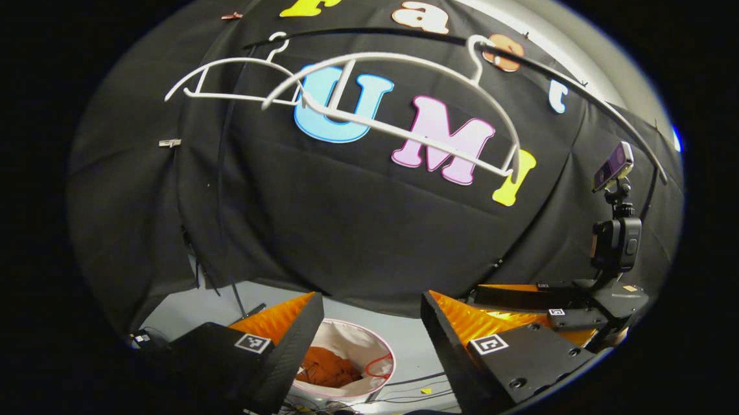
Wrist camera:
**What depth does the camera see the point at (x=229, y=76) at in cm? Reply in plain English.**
I'd estimate 51.1 centimetres.

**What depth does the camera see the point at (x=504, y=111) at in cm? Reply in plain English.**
I'd estimate 60.9 centimetres.

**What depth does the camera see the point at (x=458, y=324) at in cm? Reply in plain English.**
I'd estimate 8.4 centimetres.

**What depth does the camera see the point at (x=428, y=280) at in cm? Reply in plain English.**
I'd estimate 102.8 centimetres.

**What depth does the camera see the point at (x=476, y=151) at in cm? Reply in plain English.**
I'd estimate 69.9 centimetres.

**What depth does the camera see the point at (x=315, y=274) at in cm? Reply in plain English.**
I'd estimate 101.9 centimetres.

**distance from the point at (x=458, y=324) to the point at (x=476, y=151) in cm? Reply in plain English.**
Best guess: 78.4 centimetres.

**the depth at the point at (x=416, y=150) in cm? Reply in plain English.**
Somewhere near 69.7 centimetres.

